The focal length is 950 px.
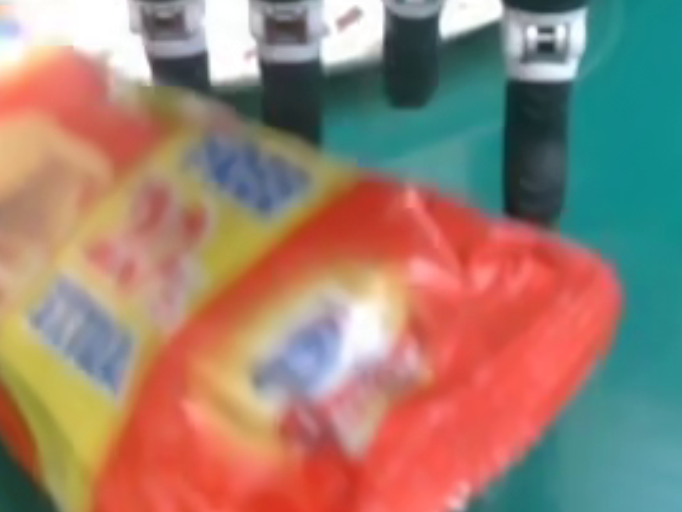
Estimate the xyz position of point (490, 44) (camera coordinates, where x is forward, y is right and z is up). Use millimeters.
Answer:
(260, 42, 59)

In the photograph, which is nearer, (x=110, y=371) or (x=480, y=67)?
(x=110, y=371)

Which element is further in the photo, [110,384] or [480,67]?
[480,67]

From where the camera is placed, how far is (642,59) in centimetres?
24.9

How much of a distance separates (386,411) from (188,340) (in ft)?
0.071

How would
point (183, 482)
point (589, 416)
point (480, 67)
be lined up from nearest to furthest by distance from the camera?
point (183, 482), point (589, 416), point (480, 67)

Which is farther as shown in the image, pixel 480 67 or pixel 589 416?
pixel 480 67

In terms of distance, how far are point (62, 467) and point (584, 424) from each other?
0.265ft

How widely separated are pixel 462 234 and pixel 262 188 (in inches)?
0.93

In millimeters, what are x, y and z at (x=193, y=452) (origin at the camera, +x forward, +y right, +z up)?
(93, -14, -20)

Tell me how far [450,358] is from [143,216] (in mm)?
39

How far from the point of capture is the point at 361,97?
0.787ft

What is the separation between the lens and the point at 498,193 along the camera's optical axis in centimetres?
20.4

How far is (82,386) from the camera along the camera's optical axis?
0.100 m

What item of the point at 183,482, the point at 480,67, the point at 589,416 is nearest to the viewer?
the point at 183,482

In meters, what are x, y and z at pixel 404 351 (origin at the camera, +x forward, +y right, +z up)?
(0.100, 0.007, -0.010)

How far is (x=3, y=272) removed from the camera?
0.110 meters

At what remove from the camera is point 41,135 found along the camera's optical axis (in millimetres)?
120

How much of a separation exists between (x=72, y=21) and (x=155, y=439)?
0.769 ft

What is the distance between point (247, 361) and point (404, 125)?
0.141m

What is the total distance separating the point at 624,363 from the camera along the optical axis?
154 millimetres

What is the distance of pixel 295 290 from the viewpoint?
10.0 centimetres

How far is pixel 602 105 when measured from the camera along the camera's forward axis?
23.1cm
